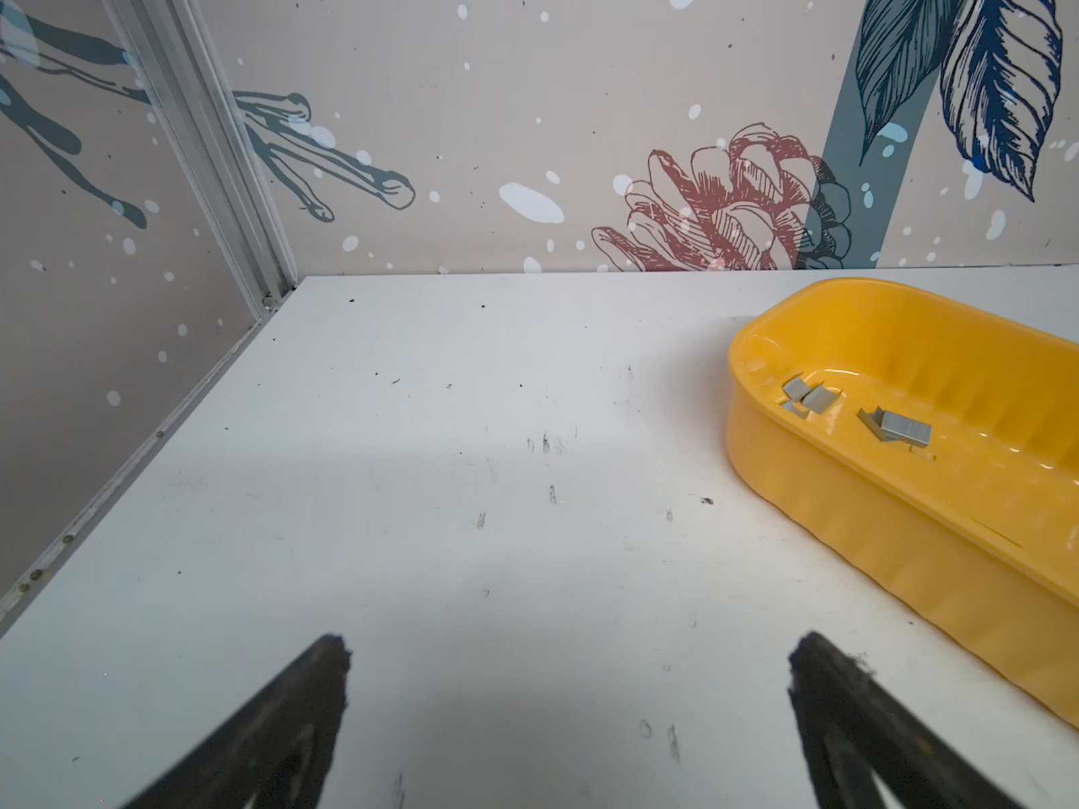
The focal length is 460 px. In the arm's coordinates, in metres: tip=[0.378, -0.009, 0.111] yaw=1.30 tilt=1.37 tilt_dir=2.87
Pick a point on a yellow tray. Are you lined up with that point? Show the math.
Yellow tray: pixel (1075, 442)
Spot straight below the gripper: (566, 800)
Gap right in the picture ≈ 0.274 m
Gap up in the picture ≈ 0.129 m
Picture right, in the arm's axes = (cos(yaw), sin(yaw)) = (cos(1.30), sin(1.30)) = (0.267, 0.964)
Picture up, in the arm's axes = (-sin(yaw), cos(yaw)) = (-0.964, 0.267)
Move = gap right × picture right + gap up × picture up = 0.274 × (0.267, 0.964) + 0.129 × (-0.964, 0.267) = (-0.051, 0.299) m
New position = tip + move = (0.378, -0.009) + (-0.051, 0.299) = (0.327, 0.290) m
Distance to move = √((-0.051)² + 0.299²) = 0.303 m
Lined up (within 0.02 m)? 0.303 ≥ 0.02, so no
